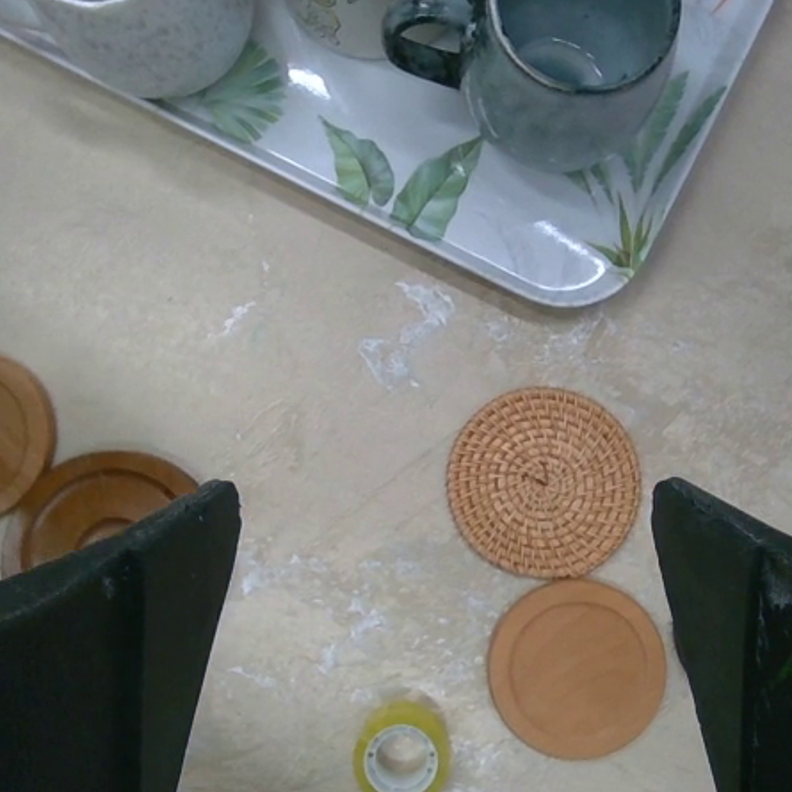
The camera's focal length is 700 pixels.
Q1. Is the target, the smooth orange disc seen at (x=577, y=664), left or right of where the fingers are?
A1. Right

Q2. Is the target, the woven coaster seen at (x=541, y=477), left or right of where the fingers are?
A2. Right

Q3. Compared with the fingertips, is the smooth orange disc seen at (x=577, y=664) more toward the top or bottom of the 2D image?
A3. Bottom

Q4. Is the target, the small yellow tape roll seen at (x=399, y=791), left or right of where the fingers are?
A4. Left

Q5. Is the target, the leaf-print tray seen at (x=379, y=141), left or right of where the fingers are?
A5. Left

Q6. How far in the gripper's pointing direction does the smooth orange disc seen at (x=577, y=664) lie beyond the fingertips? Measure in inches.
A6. 1.7 in

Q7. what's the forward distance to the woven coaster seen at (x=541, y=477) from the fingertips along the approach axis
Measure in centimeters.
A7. 11.9 cm

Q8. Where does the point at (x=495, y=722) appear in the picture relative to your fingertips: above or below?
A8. Below

